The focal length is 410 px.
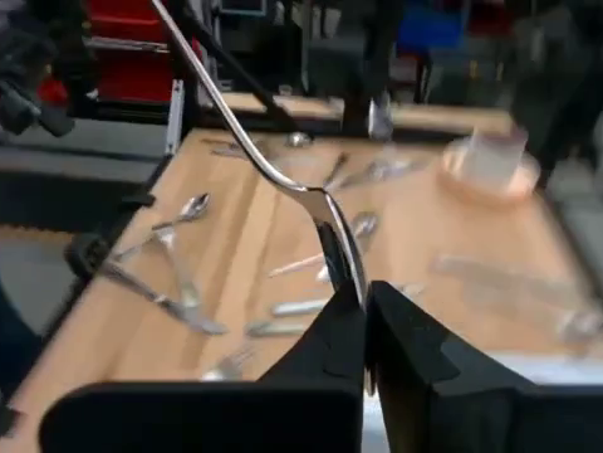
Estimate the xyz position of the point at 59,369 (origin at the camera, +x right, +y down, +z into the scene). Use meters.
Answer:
(-0.281, 0.166, 0.485)

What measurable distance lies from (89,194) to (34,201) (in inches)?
9.86

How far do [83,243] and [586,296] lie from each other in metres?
0.71

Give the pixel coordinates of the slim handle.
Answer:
(204, 76)

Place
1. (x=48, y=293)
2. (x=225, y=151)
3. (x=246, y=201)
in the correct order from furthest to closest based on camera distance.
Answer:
(x=48, y=293) → (x=225, y=151) → (x=246, y=201)

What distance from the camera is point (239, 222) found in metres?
0.68

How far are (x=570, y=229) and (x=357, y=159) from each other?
405 millimetres

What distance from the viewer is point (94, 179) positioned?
2190mm

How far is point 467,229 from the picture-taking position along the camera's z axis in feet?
2.21

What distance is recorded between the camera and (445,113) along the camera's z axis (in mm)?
978

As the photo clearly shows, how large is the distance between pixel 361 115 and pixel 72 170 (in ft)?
6.35

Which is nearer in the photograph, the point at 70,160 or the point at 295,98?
the point at 295,98

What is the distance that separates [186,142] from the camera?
34.31 inches

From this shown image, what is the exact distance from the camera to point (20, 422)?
43.9cm

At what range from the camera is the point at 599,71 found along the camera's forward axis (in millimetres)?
367

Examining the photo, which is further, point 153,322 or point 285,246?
point 285,246

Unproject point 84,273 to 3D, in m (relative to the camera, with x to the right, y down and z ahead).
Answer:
(-0.298, 0.065, 0.574)

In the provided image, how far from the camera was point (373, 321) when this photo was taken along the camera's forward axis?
0.09 m
